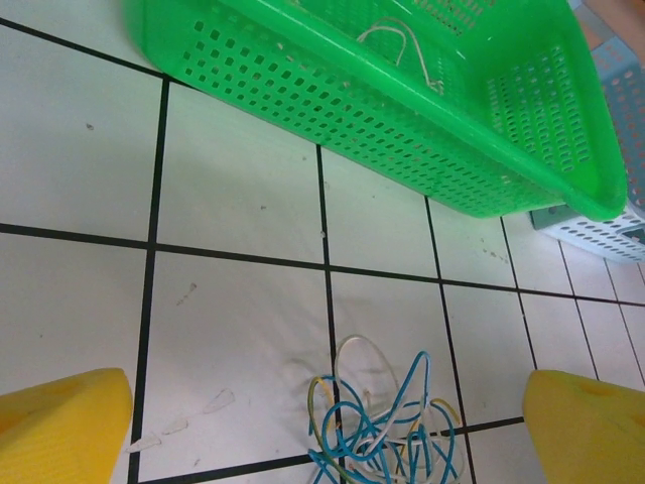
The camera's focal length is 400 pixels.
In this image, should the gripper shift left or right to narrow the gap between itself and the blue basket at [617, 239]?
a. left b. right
b.

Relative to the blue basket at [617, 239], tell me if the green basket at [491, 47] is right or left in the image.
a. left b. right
a.

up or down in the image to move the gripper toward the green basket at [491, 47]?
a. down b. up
b.

